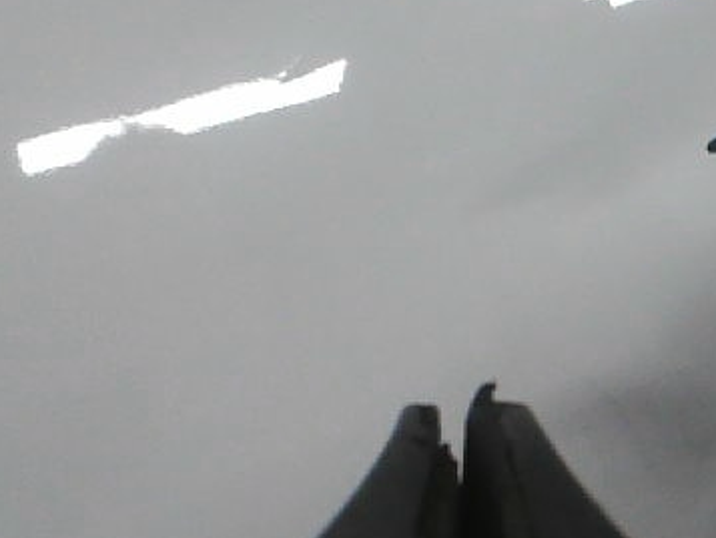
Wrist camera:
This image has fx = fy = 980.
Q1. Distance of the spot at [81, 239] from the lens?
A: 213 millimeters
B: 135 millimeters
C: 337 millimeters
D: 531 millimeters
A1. C

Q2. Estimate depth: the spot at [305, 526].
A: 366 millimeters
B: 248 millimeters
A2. A

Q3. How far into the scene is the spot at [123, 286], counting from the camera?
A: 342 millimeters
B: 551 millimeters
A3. A

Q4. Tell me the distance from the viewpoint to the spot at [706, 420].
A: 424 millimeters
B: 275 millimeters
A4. A

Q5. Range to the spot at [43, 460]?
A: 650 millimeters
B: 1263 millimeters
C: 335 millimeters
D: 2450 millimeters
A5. C

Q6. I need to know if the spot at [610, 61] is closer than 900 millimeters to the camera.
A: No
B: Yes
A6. B

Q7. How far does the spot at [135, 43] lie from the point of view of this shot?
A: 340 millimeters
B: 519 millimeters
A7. A

